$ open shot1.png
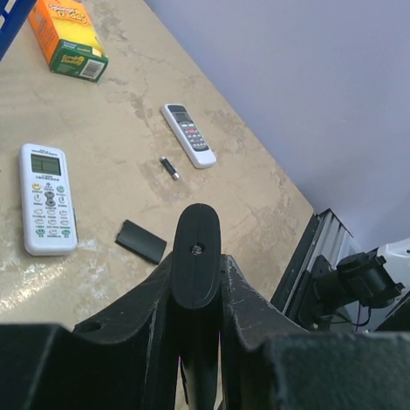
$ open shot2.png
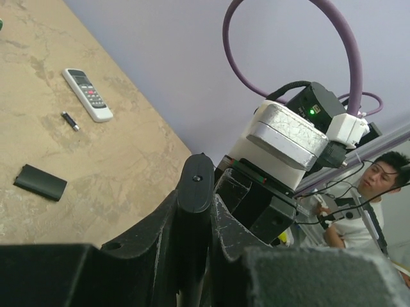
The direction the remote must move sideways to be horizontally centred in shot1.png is right.
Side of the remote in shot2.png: left.
